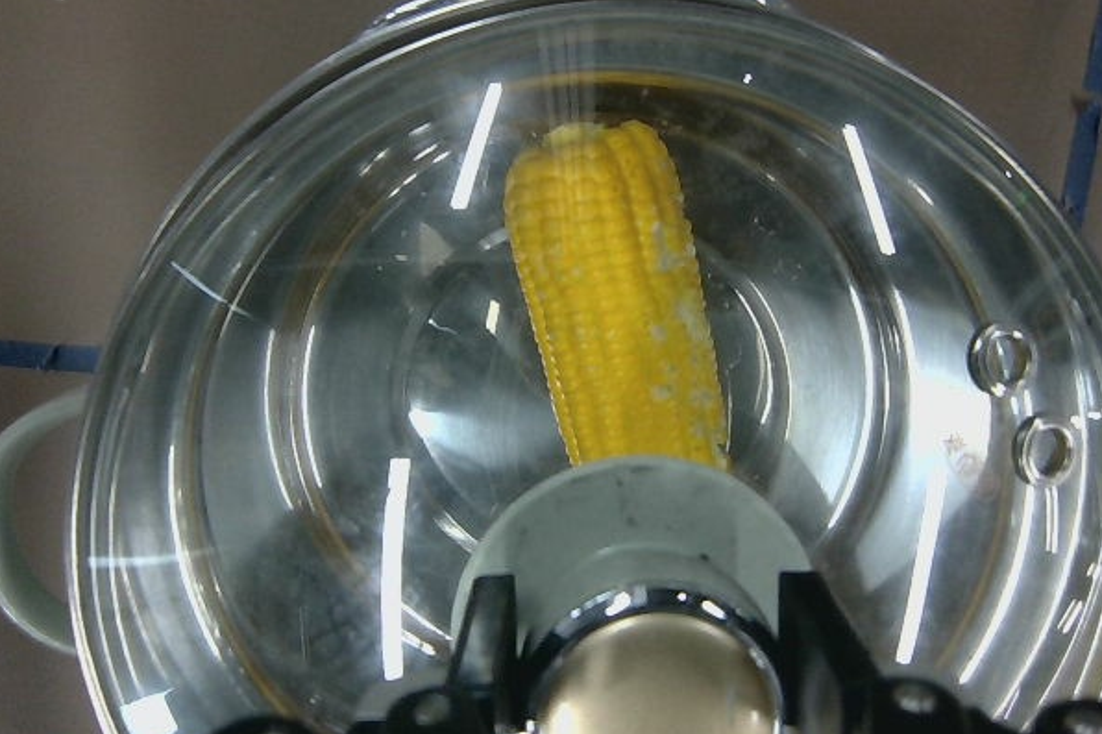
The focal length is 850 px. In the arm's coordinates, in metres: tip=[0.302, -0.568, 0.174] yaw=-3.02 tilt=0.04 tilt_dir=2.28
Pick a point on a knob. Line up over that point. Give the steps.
Knob: at (655, 692)
Spot straight below the gripper: (647, 626)
Offset right in the picture ≈ -0.002 m
Offset up in the picture ≈ 0.002 m
Picture right, in the arm's axes = (cos(yaw), sin(yaw)) = (cos(-3.02), sin(-3.02)) = (-0.993, -0.121)
Picture up, in the arm's axes = (-sin(yaw), cos(yaw)) = (0.121, -0.993)
Move = offset right × picture right + offset up × picture up = -0.002 × (-0.993, -0.121) + 0.002 × (0.121, -0.993) = (0.002, -0.002) m
Goal = tip + move = (0.302, -0.568) + (0.002, -0.002) = (0.304, -0.570) m
Length of the move = √(0.002² + (-0.002)²) = 0.003 m
Already lined up (within 0.02 m)? 0.003 < 0.02, so yes
